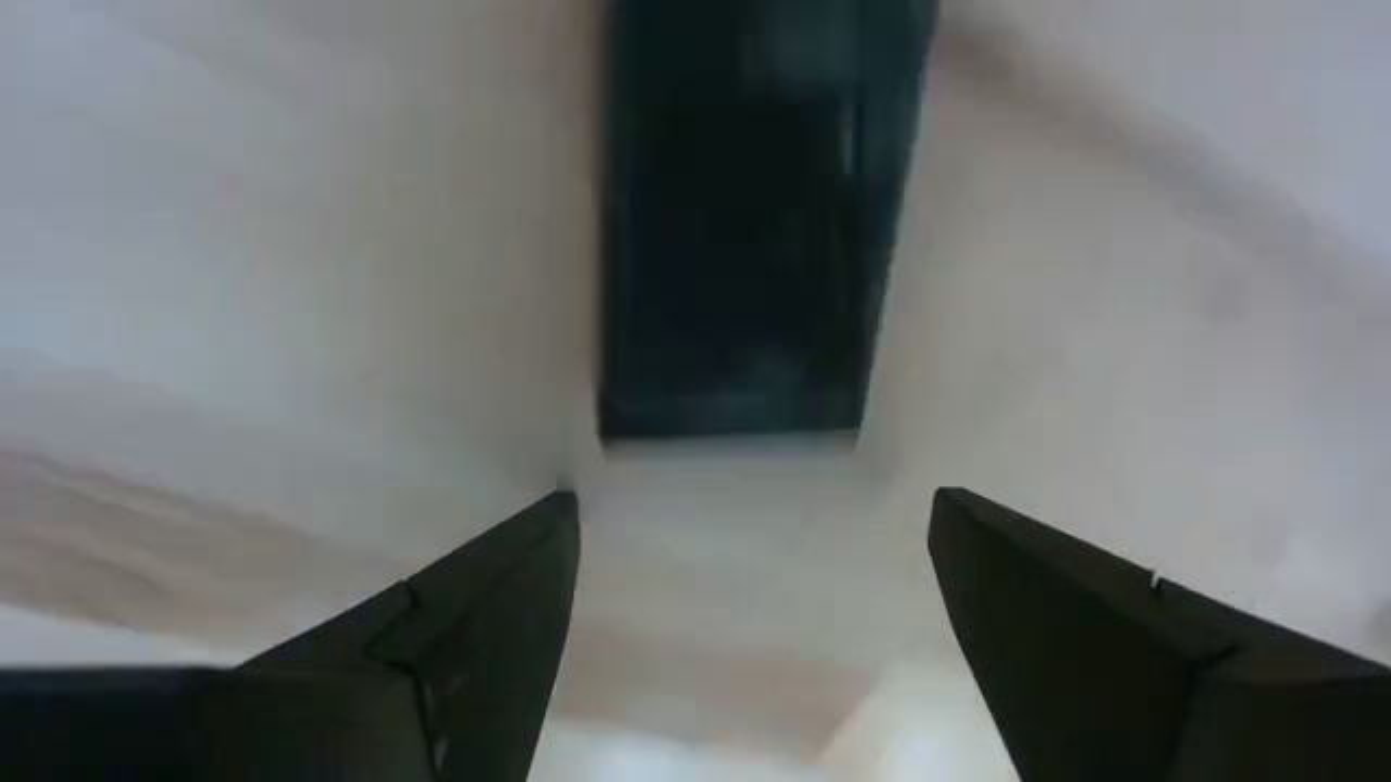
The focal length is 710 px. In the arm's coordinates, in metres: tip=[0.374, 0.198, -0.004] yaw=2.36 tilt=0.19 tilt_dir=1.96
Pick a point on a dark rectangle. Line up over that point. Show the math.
Dark rectangle: at (748, 218)
Going straight down, the gripper lands at: (757, 503)
Error right in the picture ~ -0.004 m
Error up in the picture ~ 0.047 m
Picture right, in the arm's axes = (cos(yaw), sin(yaw)) = (cos(2.36), sin(2.36)) = (-0.710, 0.704)
Picture up, in the arm's axes = (-sin(yaw), cos(yaw)) = (-0.704, -0.710)
Move = error right * picture right + error up * picture up = -0.004 * (-0.710, 0.704) + 0.047 * (-0.704, -0.710) = (-0.030, -0.036) m
Target = tip + move = (0.374, 0.198) + (-0.030, -0.036) = (0.344, 0.162) m
Distance to move = sqrt((-0.030)**2 + (-0.036)**2) = 0.047 m
Already lined up (within 0.02 m)? 0.047 >= 0.02, so no
